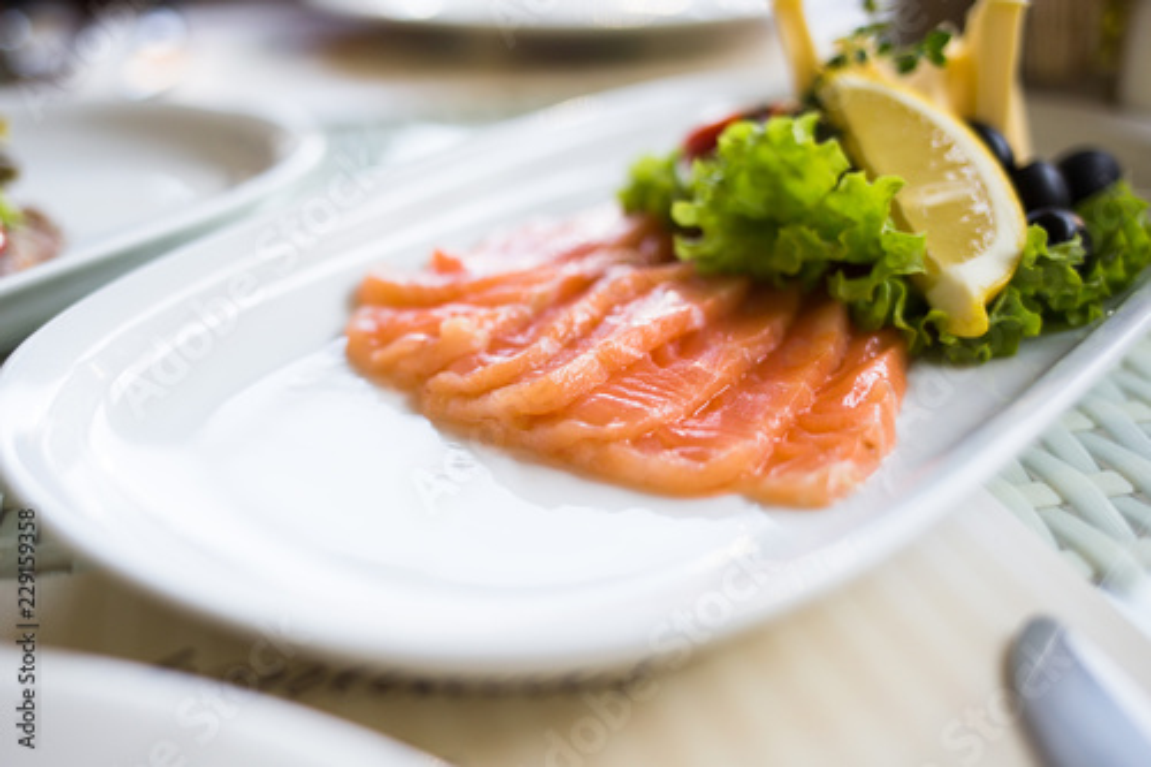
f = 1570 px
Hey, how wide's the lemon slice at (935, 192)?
Around 2.7 cm

